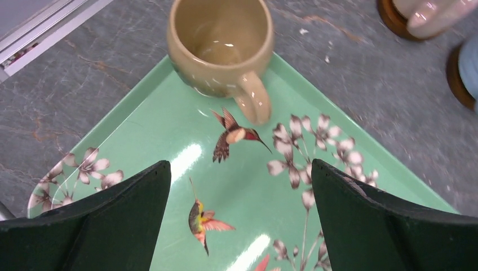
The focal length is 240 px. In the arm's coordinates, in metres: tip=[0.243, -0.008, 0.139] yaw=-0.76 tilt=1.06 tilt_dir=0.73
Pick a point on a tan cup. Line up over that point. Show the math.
Tan cup: at (220, 29)
Spot straight below the gripper: (226, 171)
Offset right in the image ≈ -0.010 m
Offset up in the image ≈ 0.154 m
Image right, in the arm's axes = (cos(yaw), sin(yaw)) = (cos(-0.76), sin(-0.76)) = (0.725, -0.689)
Image up, in the arm's axes = (-sin(yaw), cos(yaw)) = (0.689, 0.725)
Move = offset right × image right + offset up × image up = -0.010 × (0.725, -0.689) + 0.154 × (0.689, 0.725) = (0.099, 0.119) m
Goal = tip + move = (0.243, -0.008) + (0.099, 0.119) = (0.342, 0.111) m
Distance to move = √(0.099² + 0.119²) = 0.155 m
Lined up before moving (within 0.02 m)? 0.155 ≥ 0.02, so no
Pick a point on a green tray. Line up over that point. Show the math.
Green tray: at (162, 125)
Spot straight below the gripper: (226, 171)
Offset right in the image ≈ -0.072 m
Offset up in the image ≈ 0.051 m
Image right, in the arm's axes = (cos(yaw), sin(yaw)) = (cos(-0.76), sin(-0.76)) = (0.725, -0.689)
Image up, in the arm's axes = (-sin(yaw), cos(yaw)) = (0.689, 0.725)
Move = offset right × image right + offset up × image up = -0.072 × (0.725, -0.689) + 0.051 × (0.689, 0.725) = (-0.017, 0.087) m
Goal = tip + move = (0.243, -0.008) + (-0.017, 0.087) = (0.226, 0.079) m
Distance to move = √((-0.017)² + 0.087²) = 0.089 m
Lined up before moving (within 0.02 m)? 0.089 ≥ 0.02, so no
